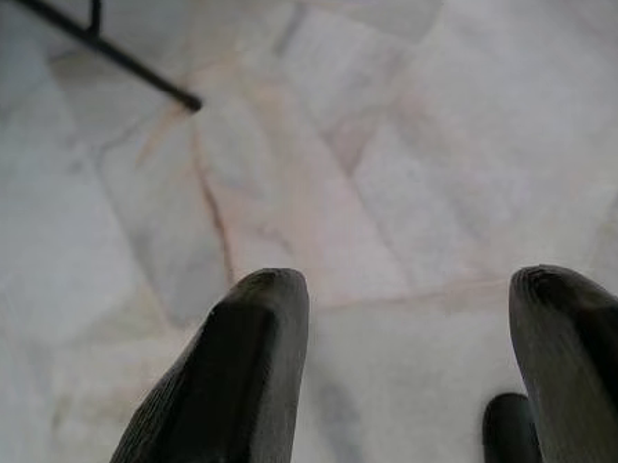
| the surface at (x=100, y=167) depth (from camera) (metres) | 0.855 |
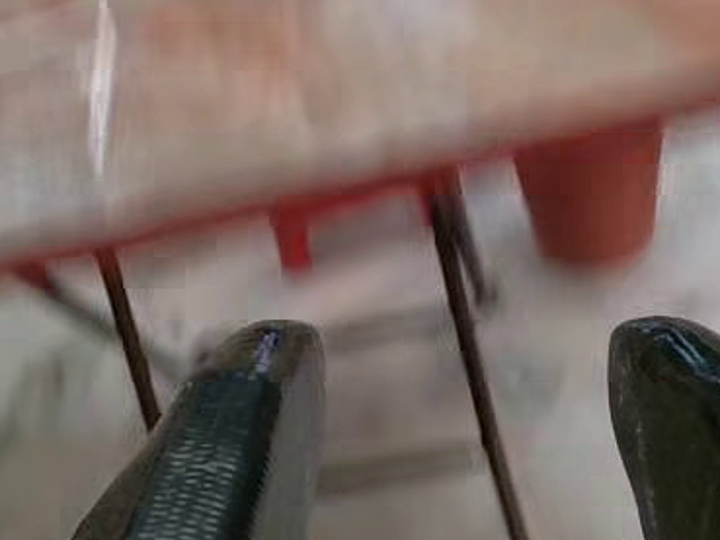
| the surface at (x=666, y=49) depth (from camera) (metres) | 0.275 |
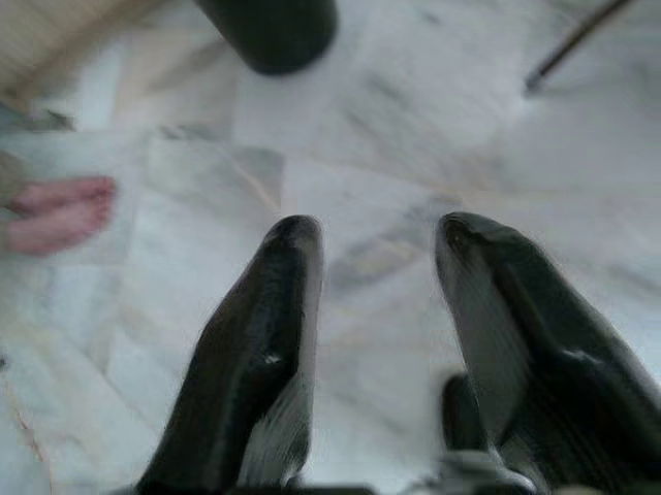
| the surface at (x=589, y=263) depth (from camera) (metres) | 0.628 |
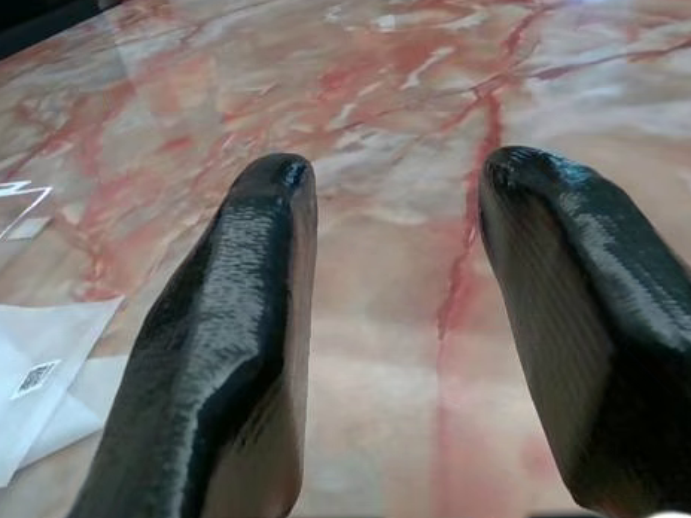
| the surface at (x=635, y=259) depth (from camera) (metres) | 0.064 |
